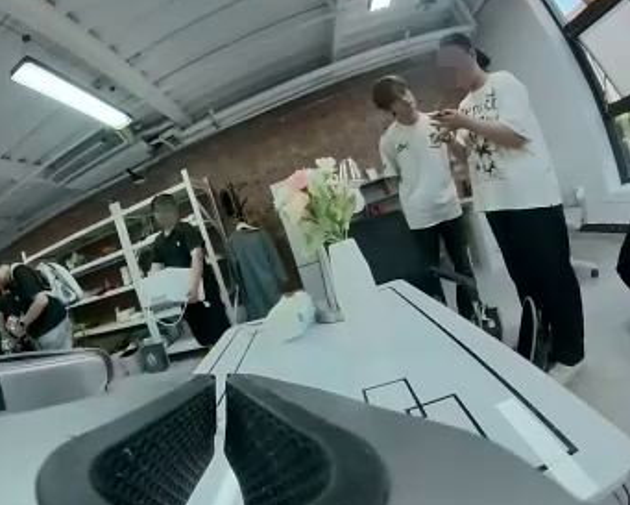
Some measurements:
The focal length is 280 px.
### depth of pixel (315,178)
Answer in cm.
Approximately 49.7 centimeters.

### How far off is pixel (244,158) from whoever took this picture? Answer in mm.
Maybe 3172 millimeters.

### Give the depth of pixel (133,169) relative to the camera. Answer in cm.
About 309.4 centimeters.

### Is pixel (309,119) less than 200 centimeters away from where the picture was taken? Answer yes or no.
no

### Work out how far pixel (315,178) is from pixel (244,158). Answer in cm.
296.8 centimeters or so.

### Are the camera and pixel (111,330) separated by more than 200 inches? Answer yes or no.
no

